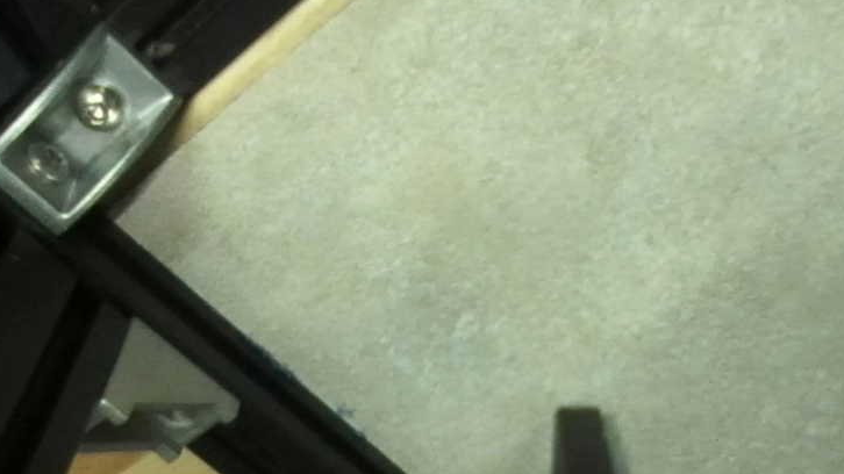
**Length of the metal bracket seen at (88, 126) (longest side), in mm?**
Best guess, 34 mm.

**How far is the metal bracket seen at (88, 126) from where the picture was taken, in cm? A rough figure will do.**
Its depth is about 23 cm.

